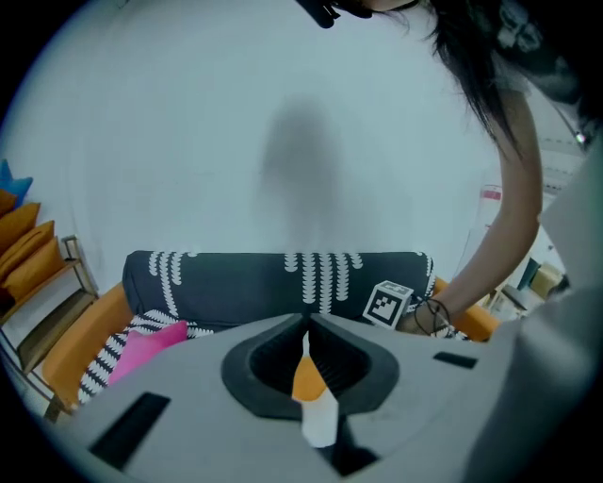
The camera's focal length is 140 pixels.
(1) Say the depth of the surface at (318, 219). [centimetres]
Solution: 52.6cm.
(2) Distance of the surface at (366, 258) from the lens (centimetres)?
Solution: 56.6cm.
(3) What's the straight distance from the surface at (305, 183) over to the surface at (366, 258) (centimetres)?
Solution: 39.1cm.
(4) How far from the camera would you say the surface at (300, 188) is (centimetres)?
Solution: 47.9cm.
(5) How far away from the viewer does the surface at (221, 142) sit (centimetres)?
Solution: 38.6cm.
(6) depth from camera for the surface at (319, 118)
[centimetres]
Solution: 40.2cm.
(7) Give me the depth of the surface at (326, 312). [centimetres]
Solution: 53.7cm.
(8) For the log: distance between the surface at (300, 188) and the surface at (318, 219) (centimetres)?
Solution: 13.4cm.
